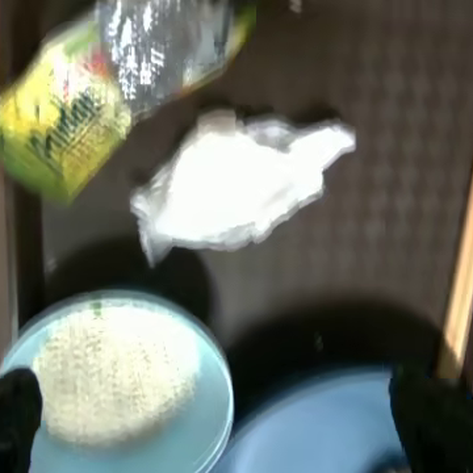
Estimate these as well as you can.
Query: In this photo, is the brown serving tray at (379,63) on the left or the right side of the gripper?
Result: Right.
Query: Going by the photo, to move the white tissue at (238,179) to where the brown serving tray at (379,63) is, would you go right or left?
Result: Right.
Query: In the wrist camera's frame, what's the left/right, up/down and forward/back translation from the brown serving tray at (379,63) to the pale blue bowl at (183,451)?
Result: Left 11.2 centimetres, then down 22.3 centimetres, then forward 0.1 centimetres.
